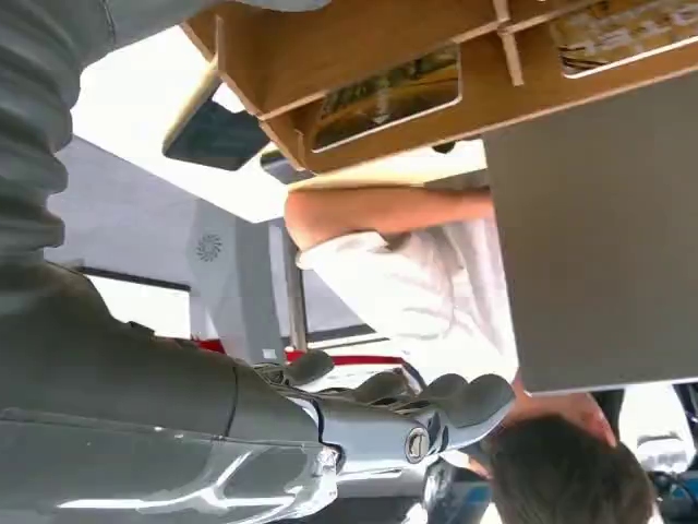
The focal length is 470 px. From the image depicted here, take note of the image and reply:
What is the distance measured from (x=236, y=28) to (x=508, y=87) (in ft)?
0.391

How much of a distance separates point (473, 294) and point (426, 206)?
13.5 cm

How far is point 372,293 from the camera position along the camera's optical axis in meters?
0.573

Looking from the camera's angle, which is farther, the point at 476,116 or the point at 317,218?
the point at 317,218

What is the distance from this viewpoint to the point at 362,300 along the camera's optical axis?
583 millimetres

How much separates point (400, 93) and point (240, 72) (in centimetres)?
7.5

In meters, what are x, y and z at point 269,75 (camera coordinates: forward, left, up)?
(0.212, 0.035, 0.083)

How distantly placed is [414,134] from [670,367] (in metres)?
0.185

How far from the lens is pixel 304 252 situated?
58.5cm

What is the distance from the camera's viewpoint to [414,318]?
22.75 inches

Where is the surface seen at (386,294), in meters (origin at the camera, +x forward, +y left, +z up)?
(0.572, -0.047, -0.039)

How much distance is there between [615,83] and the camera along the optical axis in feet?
0.510

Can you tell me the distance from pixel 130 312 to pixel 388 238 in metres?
3.435

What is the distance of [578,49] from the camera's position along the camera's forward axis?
0.138 m

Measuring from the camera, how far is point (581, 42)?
139mm

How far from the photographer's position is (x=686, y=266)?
9.95 inches

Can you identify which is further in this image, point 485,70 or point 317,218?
point 317,218

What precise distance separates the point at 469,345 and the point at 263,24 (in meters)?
0.483

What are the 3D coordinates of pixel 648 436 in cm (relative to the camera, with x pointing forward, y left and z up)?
(158.6, -106.5, -62.0)

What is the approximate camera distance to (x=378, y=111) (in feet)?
0.542
